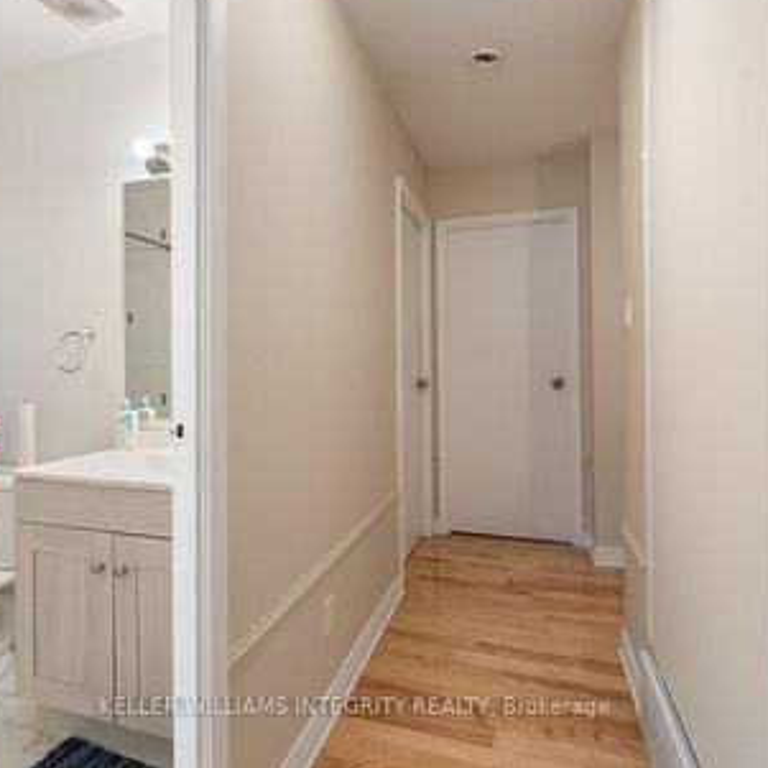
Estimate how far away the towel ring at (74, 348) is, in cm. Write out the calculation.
Endpoints: (73, 329), (73, 373)
Physical size: about 18.0 cm
Size in pixels = 373 - 329 = 44 px
Focal length: about 550 px
Distance from the camera = focal length * physical size / size in pixels = 550 * 18.0 / 44 = 225.0 cm
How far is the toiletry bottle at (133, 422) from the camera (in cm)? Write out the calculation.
Endpoints: (130, 403), (132, 448)
Physical size: about 16.7 cm
Size in pixels = sqrt((132 - 130)^2 + (448 - 403)^2) = 45 px
Distance from the camera = focal length * physical size / size in pixels = 550 * 16.7 / 45 = 204.1 cm
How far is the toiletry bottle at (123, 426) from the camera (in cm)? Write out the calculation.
Endpoints: (124, 399), (124, 449)
Physical size: about 18.8 cm
Size in pixels = 449 - 399 = 50 px
Distance from the camera = focal length * physical size / size in pixels = 550 * 18.8 / 50 = 206.8 cm
